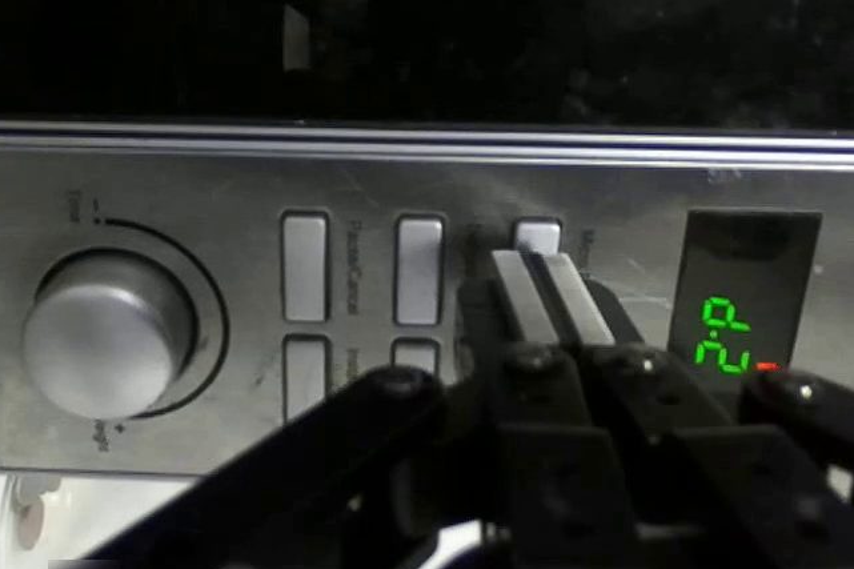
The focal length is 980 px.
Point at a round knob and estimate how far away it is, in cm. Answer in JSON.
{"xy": [109, 324], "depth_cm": 18.5}
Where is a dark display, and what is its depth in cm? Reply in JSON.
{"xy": [749, 251], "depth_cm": 18.5}
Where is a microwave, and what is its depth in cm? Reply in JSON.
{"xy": [216, 20], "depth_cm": 17.4}
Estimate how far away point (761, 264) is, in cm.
18.6
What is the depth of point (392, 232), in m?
0.19
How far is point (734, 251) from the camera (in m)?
0.18
